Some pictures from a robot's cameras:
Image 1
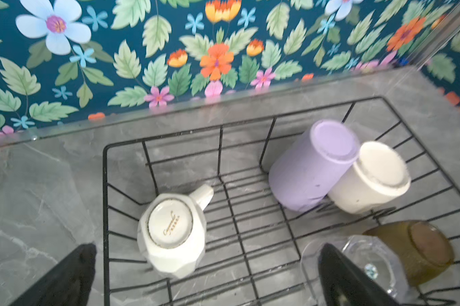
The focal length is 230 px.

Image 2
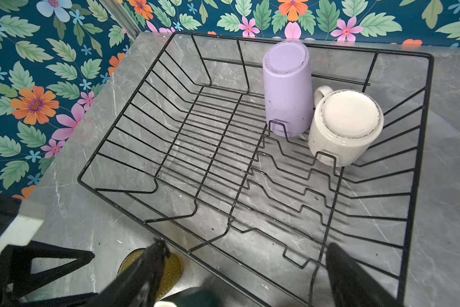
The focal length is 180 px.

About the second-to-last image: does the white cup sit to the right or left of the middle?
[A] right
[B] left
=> [A]
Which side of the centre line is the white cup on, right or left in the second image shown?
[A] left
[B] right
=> [B]
